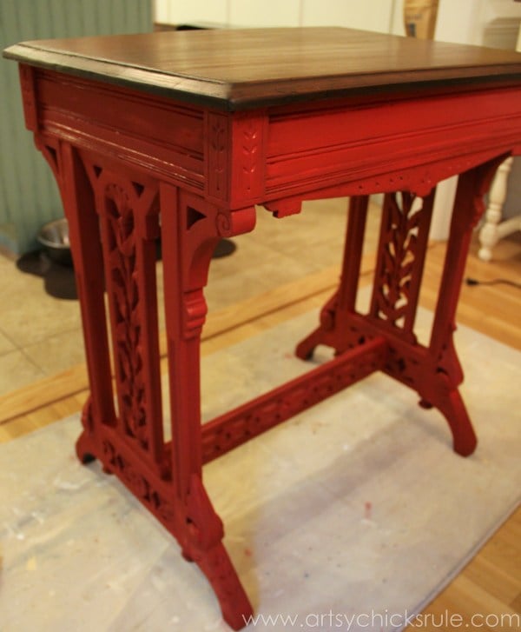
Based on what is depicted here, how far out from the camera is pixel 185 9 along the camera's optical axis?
378 centimetres

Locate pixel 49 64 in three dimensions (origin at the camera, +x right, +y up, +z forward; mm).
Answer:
(-314, 373, 933)

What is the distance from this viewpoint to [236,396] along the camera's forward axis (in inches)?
67.1

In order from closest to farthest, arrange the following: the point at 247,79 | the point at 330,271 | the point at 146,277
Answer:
the point at 247,79 → the point at 146,277 → the point at 330,271

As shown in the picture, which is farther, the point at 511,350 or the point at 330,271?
the point at 330,271

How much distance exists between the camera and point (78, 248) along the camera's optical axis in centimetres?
115

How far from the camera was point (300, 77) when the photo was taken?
763 millimetres

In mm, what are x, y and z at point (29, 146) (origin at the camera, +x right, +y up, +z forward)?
(-841, 618, 2289)

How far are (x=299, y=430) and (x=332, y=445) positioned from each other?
0.31 ft

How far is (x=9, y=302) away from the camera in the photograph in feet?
6.96

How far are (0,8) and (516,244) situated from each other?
2195mm

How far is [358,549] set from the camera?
1.25 meters

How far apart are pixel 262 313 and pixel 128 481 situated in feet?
3.06

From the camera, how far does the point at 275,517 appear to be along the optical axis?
132 cm

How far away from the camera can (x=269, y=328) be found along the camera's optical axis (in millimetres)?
2047

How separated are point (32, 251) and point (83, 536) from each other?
149cm

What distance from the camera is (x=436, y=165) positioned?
106cm

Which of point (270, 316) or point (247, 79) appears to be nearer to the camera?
point (247, 79)

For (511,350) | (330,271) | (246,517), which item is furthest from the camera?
(330,271)

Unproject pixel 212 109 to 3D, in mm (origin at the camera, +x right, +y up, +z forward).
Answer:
(-56, 239, 729)

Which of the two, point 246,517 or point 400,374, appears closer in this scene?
point 246,517

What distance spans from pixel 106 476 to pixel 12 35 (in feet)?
5.04

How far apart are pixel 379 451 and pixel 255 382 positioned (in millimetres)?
415
